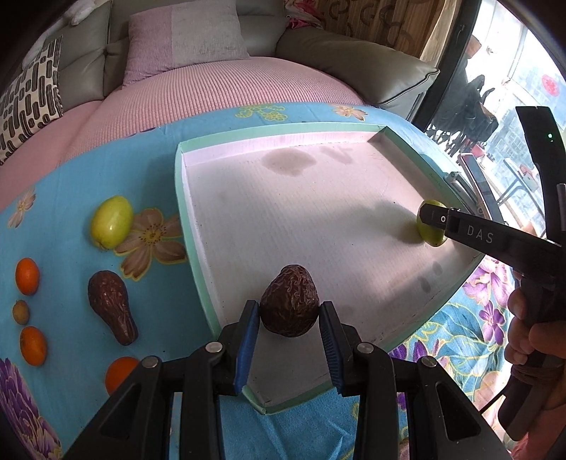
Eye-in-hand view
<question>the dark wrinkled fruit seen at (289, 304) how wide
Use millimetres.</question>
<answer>~34 millimetres</answer>
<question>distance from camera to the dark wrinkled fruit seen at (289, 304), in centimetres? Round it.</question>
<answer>~11 centimetres</answer>
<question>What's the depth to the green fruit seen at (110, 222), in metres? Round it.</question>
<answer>~0.13 metres</answer>
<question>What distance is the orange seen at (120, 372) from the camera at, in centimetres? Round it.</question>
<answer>~8 centimetres</answer>
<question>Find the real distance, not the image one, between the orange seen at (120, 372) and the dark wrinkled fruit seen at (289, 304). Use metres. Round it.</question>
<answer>~0.11 metres</answer>
